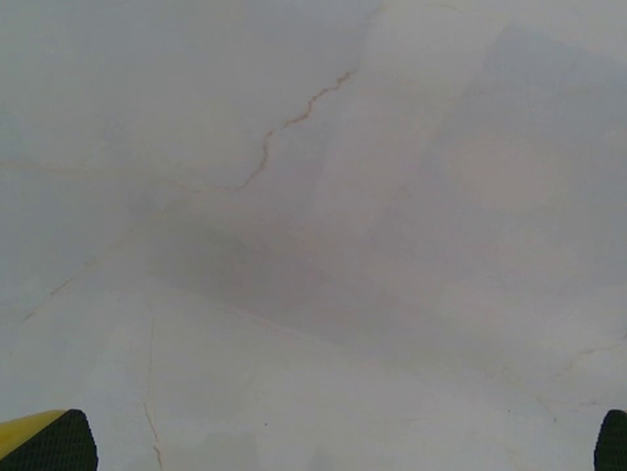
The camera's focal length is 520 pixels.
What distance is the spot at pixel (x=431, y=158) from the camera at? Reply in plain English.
It's roughly 27.7cm from the lens.
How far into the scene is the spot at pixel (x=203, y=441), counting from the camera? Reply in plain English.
That's 20.6cm.
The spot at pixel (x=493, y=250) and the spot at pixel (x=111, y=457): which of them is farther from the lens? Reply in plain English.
The spot at pixel (x=493, y=250) is the farther one.
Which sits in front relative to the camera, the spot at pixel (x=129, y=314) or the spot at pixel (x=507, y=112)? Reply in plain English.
The spot at pixel (x=129, y=314), it seems.
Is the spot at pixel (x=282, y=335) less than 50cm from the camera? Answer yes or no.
Yes
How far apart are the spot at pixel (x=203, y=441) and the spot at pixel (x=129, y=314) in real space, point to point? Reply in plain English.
Straight line: 6.1cm.
